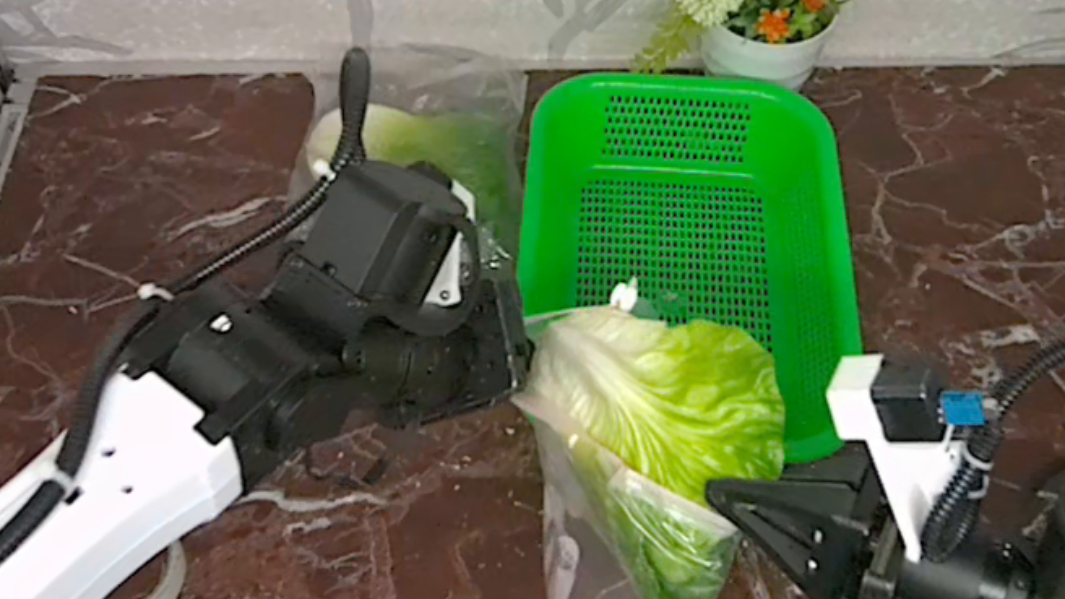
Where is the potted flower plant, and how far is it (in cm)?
(763, 13), 110.1 cm
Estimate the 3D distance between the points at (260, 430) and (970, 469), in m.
0.311
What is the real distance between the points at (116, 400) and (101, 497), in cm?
4.3
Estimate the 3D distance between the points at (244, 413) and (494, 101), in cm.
64.1
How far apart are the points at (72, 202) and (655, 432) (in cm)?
71.2
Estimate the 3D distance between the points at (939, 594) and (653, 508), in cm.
14.7
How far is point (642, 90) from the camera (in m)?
1.091
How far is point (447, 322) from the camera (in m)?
0.652
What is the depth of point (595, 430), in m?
0.661
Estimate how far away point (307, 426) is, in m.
0.536
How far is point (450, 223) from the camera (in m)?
0.583
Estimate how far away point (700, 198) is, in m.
1.119
